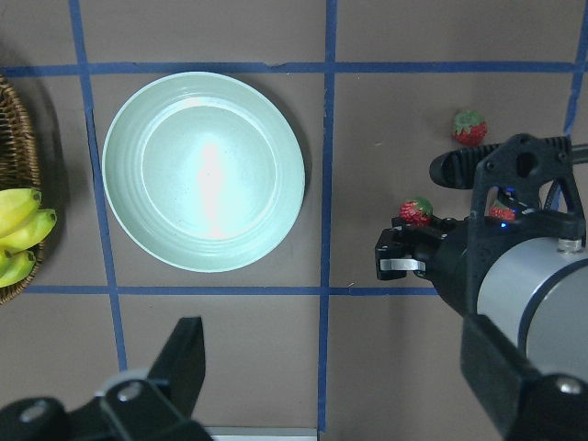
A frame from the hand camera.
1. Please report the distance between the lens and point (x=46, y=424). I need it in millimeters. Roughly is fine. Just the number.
89
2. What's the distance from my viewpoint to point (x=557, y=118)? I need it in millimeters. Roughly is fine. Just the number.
423
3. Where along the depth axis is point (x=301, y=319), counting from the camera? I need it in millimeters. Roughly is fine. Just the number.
496
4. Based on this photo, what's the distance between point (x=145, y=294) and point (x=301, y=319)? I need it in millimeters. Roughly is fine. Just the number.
180
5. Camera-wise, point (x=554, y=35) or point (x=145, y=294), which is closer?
point (x=554, y=35)
